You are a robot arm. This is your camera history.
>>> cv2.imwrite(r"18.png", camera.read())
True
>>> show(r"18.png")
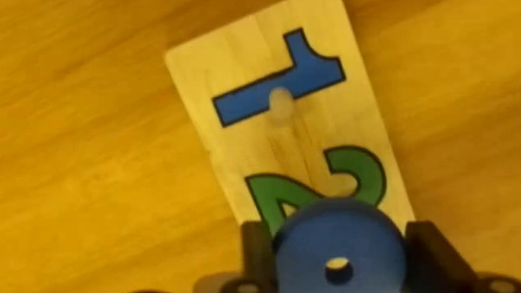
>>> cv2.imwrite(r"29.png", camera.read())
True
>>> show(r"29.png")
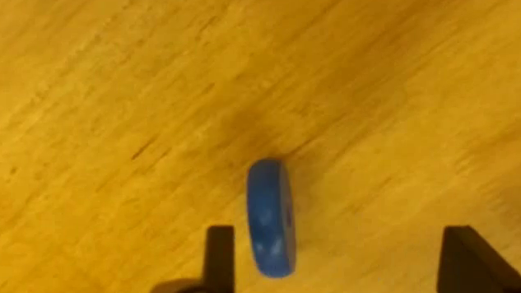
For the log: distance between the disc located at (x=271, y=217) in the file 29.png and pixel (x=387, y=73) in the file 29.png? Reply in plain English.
Measured in 3D, the distance from the disc located at (x=271, y=217) in the file 29.png to pixel (x=387, y=73) in the file 29.png is 0.064m.

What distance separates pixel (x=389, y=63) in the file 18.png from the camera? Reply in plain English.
Pixel (x=389, y=63) in the file 18.png lies at roughly 0.195m from the camera.

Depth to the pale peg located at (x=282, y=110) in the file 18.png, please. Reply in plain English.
Along the camera's viewing axis, the pale peg located at (x=282, y=110) in the file 18.png is 0.193m out.

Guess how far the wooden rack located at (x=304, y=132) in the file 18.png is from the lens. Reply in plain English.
The z-distance from the camera to the wooden rack located at (x=304, y=132) in the file 18.png is 0.197m.

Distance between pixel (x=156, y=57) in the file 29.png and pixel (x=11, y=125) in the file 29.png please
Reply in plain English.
Pixel (x=156, y=57) in the file 29.png and pixel (x=11, y=125) in the file 29.png sit about 0.058m from each other.

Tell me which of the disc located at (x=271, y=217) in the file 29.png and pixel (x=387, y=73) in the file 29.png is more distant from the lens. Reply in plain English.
Of the disc located at (x=271, y=217) in the file 29.png and pixel (x=387, y=73) in the file 29.png, the one sitting further away is pixel (x=387, y=73) in the file 29.png.

